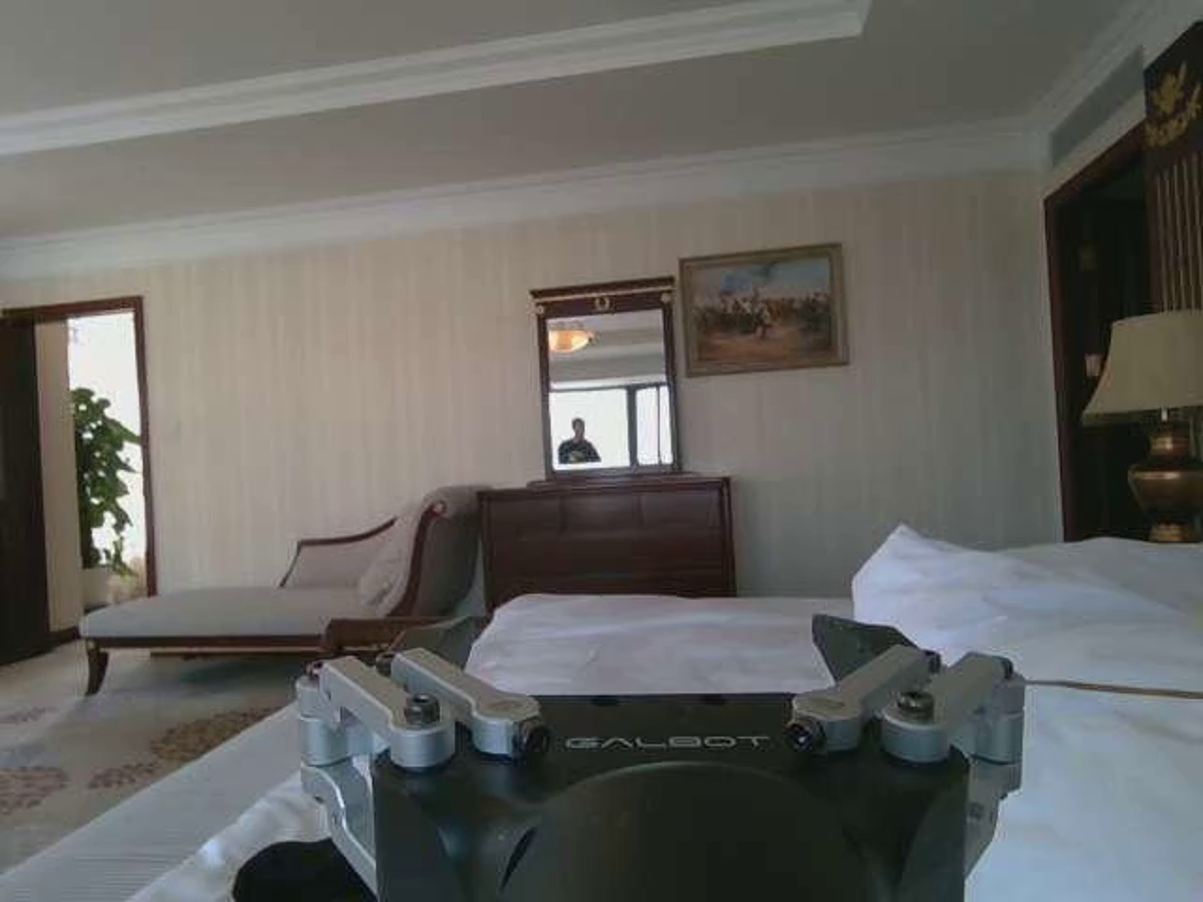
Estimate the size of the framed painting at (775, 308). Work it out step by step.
Real span ≈ 79.5 cm
Endpoints: (682, 316), (845, 303)
Span in the image = √((845 − 682)² + (316 − 303)²) = 164 px
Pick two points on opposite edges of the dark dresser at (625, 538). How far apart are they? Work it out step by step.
Real span ≈ 111.6 cm
Endpoints: (484, 546), (730, 533)
Span in the image = √((730 − 484)² + (546 − 533)²) = 246 px
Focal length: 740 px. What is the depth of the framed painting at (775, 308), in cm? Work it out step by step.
Distance = focal length × real span ÷ span in the image = 740 × 79.5 ÷ 164 = 358.7 cm
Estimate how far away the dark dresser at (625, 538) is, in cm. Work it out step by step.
Distance = focal length × real span ÷ span in the image = 740 × 111.6 ÷ 246 = 335.7 cm
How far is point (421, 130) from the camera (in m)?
3.22
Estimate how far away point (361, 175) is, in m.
3.66
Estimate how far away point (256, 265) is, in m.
4.09
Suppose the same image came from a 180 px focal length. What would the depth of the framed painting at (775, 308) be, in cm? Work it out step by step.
Distance = focal length × real span ÷ span in the image = 180 × 79.5 ÷ 164 = 87.3 cm
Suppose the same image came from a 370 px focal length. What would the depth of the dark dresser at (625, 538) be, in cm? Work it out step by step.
Distance = focal length × real span ÷ span in the image = 370 × 111.6 ÷ 246 = 167.9 cm
